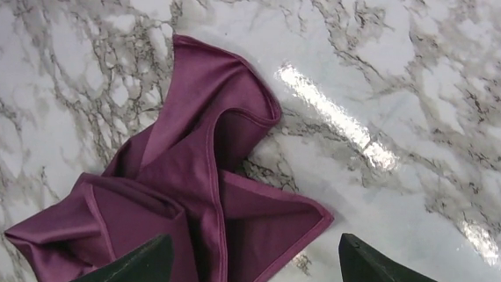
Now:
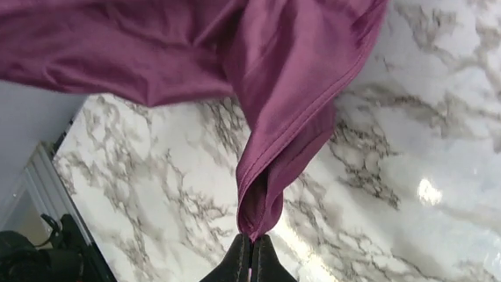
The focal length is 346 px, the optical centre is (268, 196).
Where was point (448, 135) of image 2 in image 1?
[371, 183]
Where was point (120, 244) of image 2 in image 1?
[0, 280]
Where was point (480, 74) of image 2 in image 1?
[413, 101]
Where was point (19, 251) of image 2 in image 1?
out of view
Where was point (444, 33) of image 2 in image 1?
[369, 38]
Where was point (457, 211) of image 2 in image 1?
out of view
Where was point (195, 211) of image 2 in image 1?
hidden
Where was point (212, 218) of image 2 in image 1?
hidden
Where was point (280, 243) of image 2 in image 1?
out of view
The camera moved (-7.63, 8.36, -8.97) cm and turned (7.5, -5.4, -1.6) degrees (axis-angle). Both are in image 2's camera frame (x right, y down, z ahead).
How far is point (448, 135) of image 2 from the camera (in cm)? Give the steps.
Same point in image 1: (371, 183)
Lens distortion: small
Without the rotation = (371, 183) rotated by (-7.5, 5.4, 1.6) degrees = (408, 232)
Disparity in y = 232 - 135 = 97 px
Pixels from centre = 232 - 196 = 36 px
Depth = (focal length * move down - pixels from centre * move ahead) / disparity = (346 * 8.36 - 36 * (-8.97)) / 97 = (2892.56 - (-322.92)) / 97 = 3215.48 / 97 = 33.1 cm
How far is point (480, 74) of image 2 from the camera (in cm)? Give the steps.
Same point in image 1: (413, 101)
Lens distortion: small
Without the rotation = (413, 101) rotated by (-7.5, 5.4, 1.6) degrees = (451, 150)
Disparity in y = 150 - 74 = 76 px
Pixels from centre = 150 - 196 = -46 px
Depth = (focal length * move down - pixels from centre * move ahead) / disparity = (346 * 8.36 - (-46) * (-8.97)) / 76 = (2892.56 - 412.62) / 76 = 2479.94 / 76 = 32.6 cm
